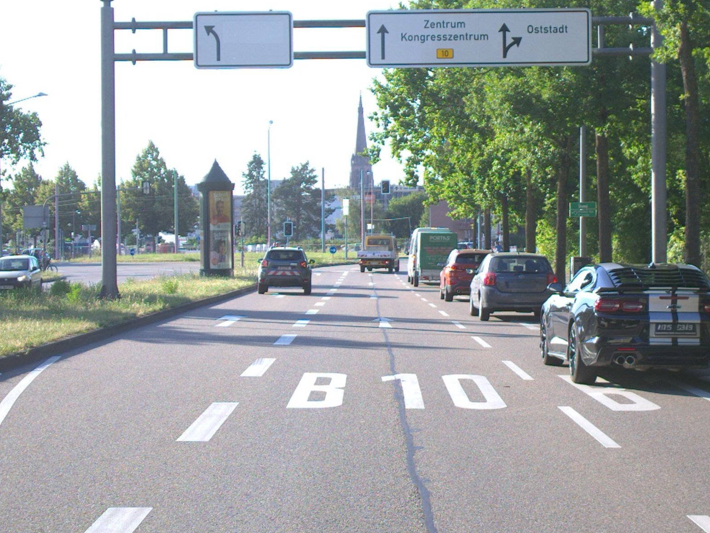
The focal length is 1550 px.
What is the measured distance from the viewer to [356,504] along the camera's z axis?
909 centimetres

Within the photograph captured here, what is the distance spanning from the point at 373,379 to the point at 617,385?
2.71 meters

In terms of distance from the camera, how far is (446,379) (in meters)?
17.6

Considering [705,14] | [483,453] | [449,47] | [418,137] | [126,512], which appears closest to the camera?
[126,512]

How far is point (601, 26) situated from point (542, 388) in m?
19.5

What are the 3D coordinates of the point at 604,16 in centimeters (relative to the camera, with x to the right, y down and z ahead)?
(556, -553, 3454)

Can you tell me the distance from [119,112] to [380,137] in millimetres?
28668

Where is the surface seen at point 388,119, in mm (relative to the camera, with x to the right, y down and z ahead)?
(1248, -5498, 58597)

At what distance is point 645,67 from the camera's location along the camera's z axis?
36.1 m

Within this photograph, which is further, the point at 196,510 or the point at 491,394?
the point at 491,394

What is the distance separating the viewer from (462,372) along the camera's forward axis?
61.0 feet

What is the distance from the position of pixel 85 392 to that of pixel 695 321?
6168mm

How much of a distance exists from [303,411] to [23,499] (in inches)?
203

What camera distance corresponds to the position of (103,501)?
911cm

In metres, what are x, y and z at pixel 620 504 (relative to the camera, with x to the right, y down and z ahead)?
(1.58, 1.40, 9.21)

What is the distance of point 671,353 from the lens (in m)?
15.7

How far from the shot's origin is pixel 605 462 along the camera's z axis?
1094 cm

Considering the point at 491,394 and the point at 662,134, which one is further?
the point at 662,134

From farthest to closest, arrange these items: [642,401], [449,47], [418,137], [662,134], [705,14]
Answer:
[418,137] > [662,134] > [449,47] > [705,14] > [642,401]

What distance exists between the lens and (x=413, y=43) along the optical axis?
34.5 metres

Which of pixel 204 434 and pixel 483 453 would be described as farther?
pixel 204 434

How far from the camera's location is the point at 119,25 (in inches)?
1365

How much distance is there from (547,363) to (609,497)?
10863mm
